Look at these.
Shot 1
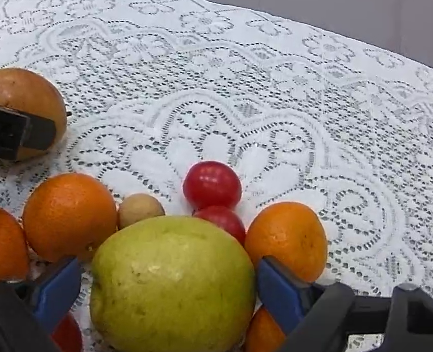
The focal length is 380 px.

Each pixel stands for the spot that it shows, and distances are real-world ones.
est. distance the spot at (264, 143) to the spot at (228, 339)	6 in
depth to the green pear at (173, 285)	5 in
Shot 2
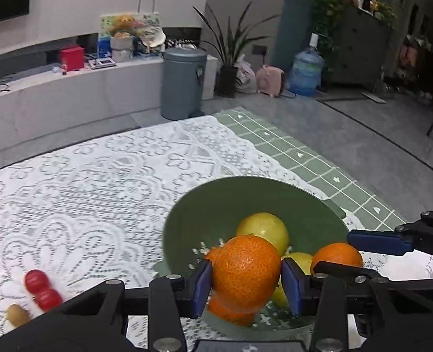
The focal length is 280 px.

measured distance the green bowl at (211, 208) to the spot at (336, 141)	61 in
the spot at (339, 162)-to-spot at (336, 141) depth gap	9 in
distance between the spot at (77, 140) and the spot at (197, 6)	47 in
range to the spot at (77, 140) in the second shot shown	53 in
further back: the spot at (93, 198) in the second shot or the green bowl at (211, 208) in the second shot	the spot at (93, 198) in the second shot
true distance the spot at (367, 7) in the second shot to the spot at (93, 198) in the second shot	132 in
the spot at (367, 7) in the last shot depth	93 in
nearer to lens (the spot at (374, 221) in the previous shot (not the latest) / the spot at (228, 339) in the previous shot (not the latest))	the spot at (228, 339) in the previous shot (not the latest)
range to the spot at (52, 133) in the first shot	8 in
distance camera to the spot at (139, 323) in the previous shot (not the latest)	5 in
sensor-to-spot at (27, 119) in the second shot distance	48 in
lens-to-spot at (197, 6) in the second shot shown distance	66 in
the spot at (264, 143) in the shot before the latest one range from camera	11 in
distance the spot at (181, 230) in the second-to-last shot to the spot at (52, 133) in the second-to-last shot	5 in
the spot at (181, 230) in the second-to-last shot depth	5 in
